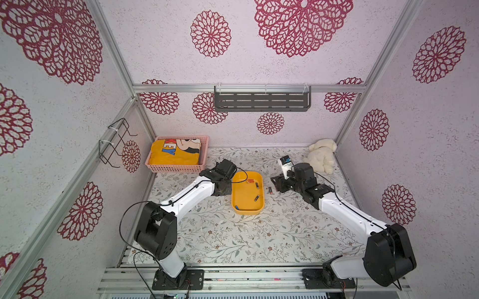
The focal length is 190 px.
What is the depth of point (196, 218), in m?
0.93
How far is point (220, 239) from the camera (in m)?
0.87
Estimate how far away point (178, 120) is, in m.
1.12
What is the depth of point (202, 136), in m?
1.20
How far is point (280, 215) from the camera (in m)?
0.94
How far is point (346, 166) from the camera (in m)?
1.18
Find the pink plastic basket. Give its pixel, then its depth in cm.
(167, 153), 108.9 cm
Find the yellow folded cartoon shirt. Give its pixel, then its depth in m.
(186, 151), 1.126 m
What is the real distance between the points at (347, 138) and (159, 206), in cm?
115.5
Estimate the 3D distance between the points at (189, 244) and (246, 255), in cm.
26.2
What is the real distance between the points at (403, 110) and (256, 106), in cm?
62.2
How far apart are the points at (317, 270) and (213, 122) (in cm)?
92.9
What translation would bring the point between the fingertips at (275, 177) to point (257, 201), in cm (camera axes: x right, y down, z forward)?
-7.2, 13.8, 12.3
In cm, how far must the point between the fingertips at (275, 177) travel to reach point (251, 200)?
21.0
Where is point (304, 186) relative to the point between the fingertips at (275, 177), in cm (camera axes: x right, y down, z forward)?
6.1, 1.9, -21.5
